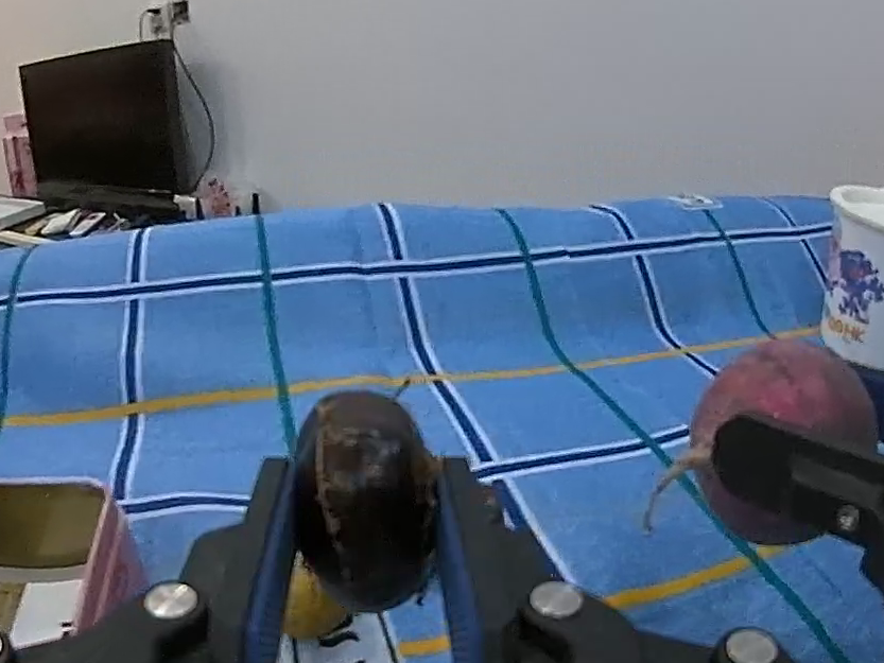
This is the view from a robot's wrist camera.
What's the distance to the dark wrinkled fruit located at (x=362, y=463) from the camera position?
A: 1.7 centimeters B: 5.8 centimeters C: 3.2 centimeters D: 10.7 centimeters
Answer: D
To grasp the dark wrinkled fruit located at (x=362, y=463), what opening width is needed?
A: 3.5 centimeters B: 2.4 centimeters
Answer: B
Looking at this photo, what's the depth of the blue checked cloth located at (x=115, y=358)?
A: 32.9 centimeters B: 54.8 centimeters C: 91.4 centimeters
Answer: A
